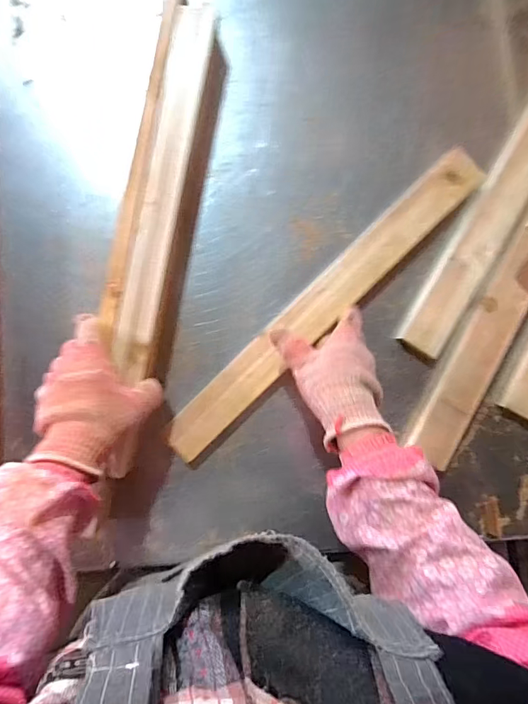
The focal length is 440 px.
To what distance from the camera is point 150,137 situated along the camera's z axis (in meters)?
0.467

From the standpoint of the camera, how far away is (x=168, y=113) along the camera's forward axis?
46.9 centimetres

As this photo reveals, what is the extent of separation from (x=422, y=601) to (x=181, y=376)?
1.101 ft

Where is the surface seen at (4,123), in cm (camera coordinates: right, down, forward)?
(-29.6, -26.0, 51.1)

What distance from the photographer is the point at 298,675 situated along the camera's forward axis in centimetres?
21.1

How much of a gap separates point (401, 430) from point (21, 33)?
2.101 feet

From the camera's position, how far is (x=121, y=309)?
1.532 ft

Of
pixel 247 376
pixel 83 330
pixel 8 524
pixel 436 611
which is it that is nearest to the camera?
pixel 436 611

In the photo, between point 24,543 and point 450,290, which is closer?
point 24,543

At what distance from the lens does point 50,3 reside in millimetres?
514

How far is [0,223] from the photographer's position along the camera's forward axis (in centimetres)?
50.7

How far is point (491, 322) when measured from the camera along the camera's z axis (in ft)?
1.742

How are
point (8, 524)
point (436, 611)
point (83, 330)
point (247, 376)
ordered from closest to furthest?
point (436, 611)
point (8, 524)
point (83, 330)
point (247, 376)

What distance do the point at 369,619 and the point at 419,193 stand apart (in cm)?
45.6

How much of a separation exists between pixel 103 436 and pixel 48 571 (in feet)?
0.379

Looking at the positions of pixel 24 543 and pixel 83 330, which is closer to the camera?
pixel 24 543

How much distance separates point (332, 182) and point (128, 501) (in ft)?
1.552

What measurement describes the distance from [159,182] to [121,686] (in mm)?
430

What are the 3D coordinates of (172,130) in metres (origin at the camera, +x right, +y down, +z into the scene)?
(-0.096, -0.233, 0.469)

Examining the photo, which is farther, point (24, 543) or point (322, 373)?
point (322, 373)

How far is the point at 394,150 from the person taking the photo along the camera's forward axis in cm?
54.6

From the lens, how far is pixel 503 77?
566 mm

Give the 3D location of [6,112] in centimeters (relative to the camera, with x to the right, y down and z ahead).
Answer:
(-29.4, -27.3, 51.1)
